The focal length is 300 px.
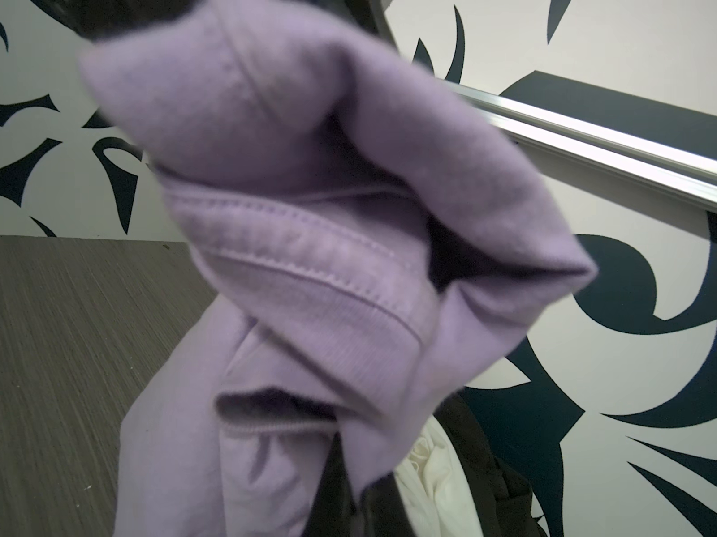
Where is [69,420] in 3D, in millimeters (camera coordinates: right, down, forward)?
(-249, 123, 260)

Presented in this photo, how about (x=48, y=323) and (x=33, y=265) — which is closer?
(x=48, y=323)

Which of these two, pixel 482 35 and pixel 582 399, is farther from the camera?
pixel 482 35

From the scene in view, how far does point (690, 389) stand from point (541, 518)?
20.3 cm

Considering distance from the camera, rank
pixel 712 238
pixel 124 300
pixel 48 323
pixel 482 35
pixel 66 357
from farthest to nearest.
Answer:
pixel 124 300 → pixel 482 35 → pixel 48 323 → pixel 66 357 → pixel 712 238

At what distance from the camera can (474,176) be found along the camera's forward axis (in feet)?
0.176

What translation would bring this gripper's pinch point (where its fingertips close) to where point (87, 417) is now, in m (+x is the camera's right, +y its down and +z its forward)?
(-0.240, 0.073, 0.174)

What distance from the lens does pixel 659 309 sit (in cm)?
29.0

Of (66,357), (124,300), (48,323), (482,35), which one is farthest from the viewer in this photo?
(124,300)

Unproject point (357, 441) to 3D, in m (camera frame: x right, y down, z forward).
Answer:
(0.000, 0.038, 0.071)

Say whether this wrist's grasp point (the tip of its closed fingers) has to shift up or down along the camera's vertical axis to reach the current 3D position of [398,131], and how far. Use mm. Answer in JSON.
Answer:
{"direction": "up", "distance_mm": 72}

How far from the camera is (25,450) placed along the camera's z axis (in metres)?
0.230

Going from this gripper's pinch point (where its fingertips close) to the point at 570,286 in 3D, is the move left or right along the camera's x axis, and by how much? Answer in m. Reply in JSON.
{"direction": "right", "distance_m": 0.042}

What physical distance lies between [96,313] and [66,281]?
0.070 meters

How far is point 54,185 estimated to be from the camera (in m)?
0.471

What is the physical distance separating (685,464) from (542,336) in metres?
0.153

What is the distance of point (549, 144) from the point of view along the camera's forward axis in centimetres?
30.8

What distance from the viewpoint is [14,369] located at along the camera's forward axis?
0.903ft

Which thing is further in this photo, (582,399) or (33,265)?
(33,265)

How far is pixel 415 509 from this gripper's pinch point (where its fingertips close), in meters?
0.100

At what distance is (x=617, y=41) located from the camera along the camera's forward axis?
29.6 centimetres

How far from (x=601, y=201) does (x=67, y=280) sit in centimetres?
63.8

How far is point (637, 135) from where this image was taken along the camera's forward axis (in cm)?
29.2

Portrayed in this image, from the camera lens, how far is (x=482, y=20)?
0.364 m

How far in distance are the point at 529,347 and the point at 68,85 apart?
69.8cm

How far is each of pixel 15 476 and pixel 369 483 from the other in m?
0.303

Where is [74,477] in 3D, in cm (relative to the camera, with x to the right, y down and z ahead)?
(-21.5, 14.9, 22.9)
